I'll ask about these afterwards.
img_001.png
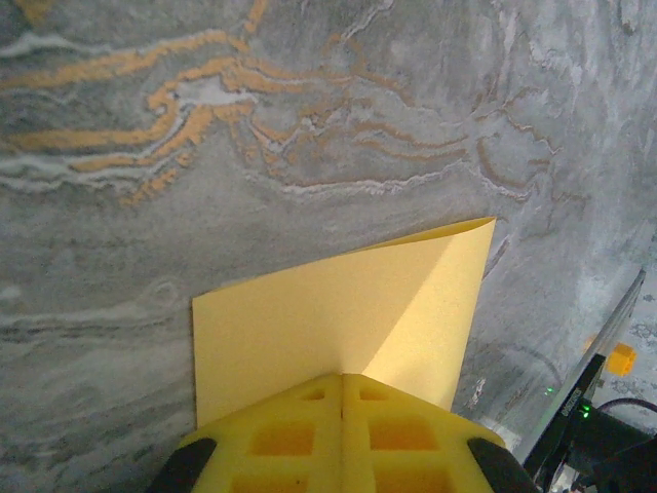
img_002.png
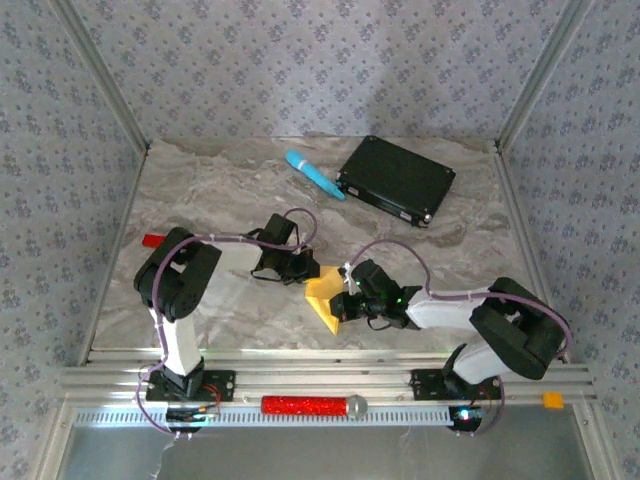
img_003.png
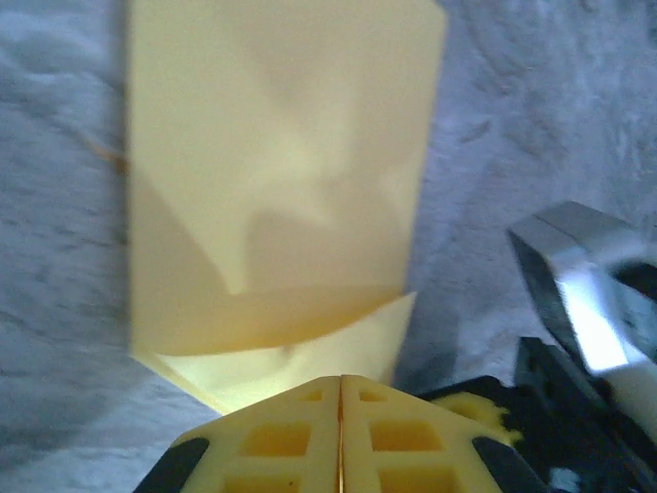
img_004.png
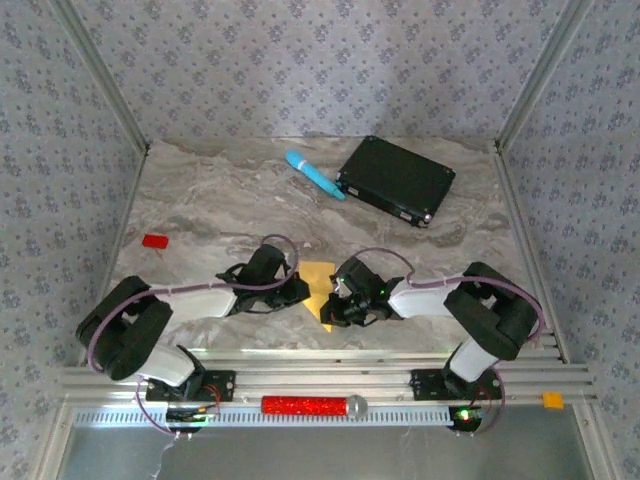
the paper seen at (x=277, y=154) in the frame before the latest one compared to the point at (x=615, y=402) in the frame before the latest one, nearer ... paper seen at (x=277, y=154) in the frame before the latest one
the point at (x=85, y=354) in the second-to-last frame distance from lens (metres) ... 0.082
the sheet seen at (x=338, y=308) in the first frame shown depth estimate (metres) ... 0.083
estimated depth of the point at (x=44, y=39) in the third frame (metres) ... 0.067
